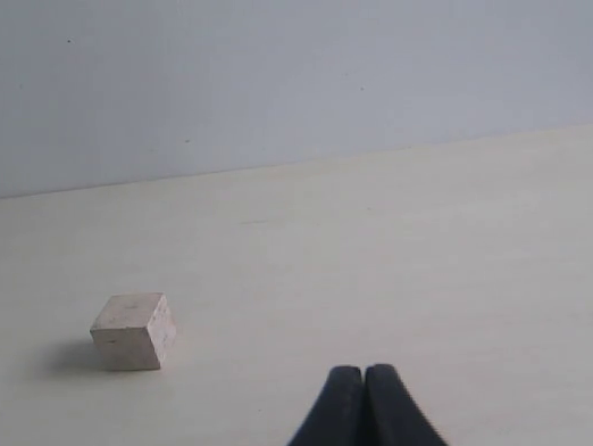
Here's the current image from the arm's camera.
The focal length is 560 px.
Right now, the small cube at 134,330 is 29cm from the gripper tips.
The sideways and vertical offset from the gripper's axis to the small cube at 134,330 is 15cm left and 11cm down.
